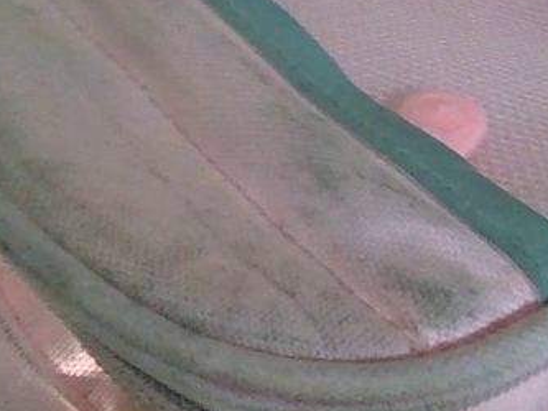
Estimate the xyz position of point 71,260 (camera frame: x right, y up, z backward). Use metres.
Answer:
(-0.026, -0.007, -0.081)

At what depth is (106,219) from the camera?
0.278ft

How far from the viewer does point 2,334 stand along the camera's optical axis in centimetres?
8.5

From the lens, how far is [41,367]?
8.3 cm

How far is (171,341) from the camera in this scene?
7.6 centimetres

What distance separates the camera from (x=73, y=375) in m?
0.08

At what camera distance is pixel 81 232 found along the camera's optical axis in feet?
0.27

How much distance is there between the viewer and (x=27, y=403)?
83 millimetres

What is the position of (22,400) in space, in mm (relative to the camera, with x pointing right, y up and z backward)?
(-33, -26, -83)

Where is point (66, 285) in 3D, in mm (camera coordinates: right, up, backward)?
(-26, -10, -79)

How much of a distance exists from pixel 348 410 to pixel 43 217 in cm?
4.6

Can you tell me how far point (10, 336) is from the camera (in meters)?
0.09

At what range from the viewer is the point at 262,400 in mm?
76
